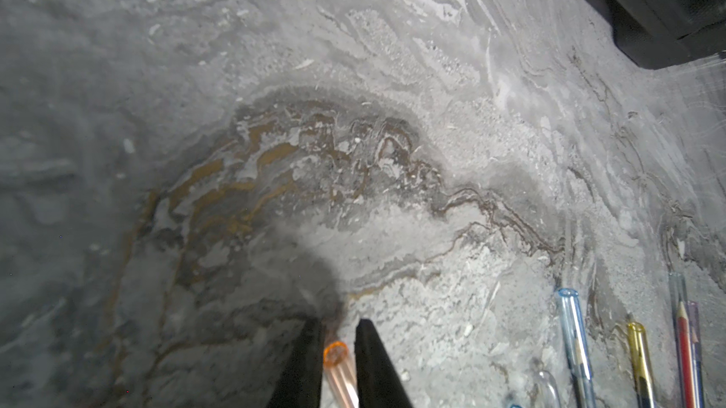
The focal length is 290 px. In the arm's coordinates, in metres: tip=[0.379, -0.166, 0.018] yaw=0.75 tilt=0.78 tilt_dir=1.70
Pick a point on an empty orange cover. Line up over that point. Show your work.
Empty orange cover: pixel (335, 355)
Going straight down, the gripper lands at: (332, 333)
Offset right in the image ≈ 0.001 m
Offset up in the image ≈ -0.006 m
Image right, in the arm's axes = (cos(yaw), sin(yaw)) = (cos(0.75), sin(0.75)) = (0.732, 0.682)
Image up, in the arm's axes = (-sin(yaw), cos(yaw)) = (-0.682, 0.732)
Move = offset right × image right + offset up × image up = 0.001 × (0.732, 0.682) + (-0.006) × (-0.682, 0.732) = (0.005, -0.004) m
Goal = tip + move = (0.379, -0.166) + (0.005, -0.004) = (0.384, -0.170) m
Length of the move = √(0.005² + (-0.004)²) = 0.006 m
Lined up already (within 0.02 m)? 0.006 < 0.02, so yes
